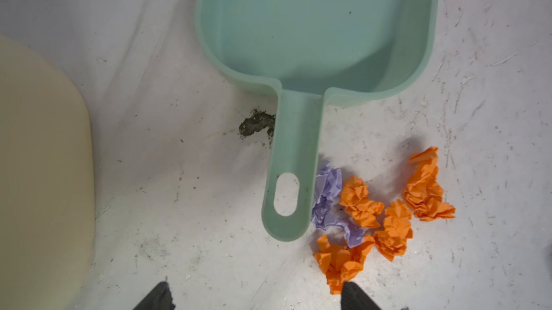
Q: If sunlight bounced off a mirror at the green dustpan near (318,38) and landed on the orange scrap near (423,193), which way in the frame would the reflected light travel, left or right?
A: Right
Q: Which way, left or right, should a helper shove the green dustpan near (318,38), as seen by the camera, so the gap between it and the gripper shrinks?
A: Left
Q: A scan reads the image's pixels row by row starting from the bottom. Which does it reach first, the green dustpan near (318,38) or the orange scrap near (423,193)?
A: The orange scrap
